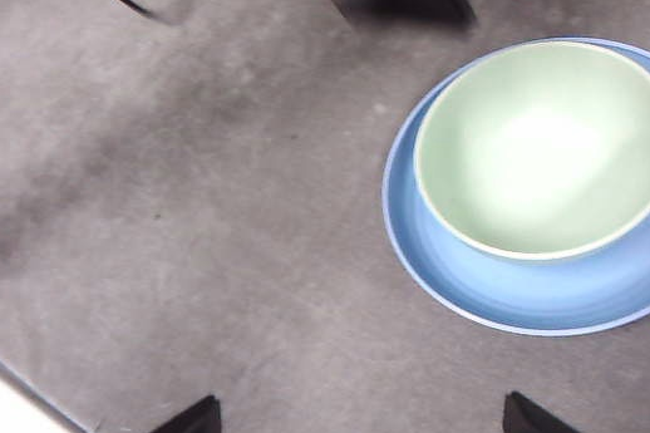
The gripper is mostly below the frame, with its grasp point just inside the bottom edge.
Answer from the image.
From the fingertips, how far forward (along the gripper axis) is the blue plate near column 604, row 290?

about 19.5 cm

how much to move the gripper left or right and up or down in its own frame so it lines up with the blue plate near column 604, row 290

right 13.8 cm; down 5.3 cm

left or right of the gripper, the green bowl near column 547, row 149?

right

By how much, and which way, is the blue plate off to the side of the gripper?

right 13.8 cm

